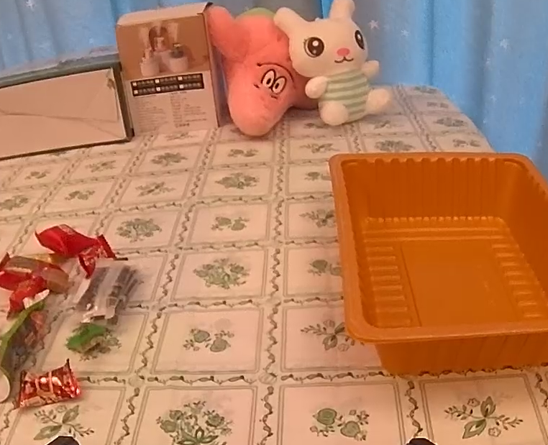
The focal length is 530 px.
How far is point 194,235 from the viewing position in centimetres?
56.6

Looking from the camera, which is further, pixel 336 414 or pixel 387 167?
pixel 387 167

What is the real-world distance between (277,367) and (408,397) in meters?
0.101

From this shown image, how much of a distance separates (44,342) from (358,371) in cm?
27.2

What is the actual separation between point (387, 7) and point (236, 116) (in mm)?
368

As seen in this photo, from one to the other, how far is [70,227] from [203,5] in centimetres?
40.5

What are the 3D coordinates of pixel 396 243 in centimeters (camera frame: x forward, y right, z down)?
(52.4, 12.1, 1.8)

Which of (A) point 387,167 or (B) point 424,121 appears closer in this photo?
(A) point 387,167

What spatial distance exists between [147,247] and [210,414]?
0.239 metres

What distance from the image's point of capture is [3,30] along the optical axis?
1140 millimetres

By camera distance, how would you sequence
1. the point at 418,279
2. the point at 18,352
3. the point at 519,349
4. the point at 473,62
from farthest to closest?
the point at 473,62 > the point at 418,279 > the point at 18,352 > the point at 519,349

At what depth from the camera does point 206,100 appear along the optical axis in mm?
803

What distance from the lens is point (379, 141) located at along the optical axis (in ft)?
2.407

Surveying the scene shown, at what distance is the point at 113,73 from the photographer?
76.0cm

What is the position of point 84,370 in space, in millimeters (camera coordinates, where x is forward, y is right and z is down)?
(406, -153, 117)

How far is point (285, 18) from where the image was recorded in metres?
0.758

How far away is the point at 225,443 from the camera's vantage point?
33.8cm

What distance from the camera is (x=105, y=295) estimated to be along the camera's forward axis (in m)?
0.454

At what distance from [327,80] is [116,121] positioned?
1.046ft

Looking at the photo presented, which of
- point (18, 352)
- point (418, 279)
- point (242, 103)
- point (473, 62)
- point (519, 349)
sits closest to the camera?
point (519, 349)

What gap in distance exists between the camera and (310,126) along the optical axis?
79.8 cm

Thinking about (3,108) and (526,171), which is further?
(3,108)

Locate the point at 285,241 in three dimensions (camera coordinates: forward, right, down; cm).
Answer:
(54.0, 1.1, 1.9)
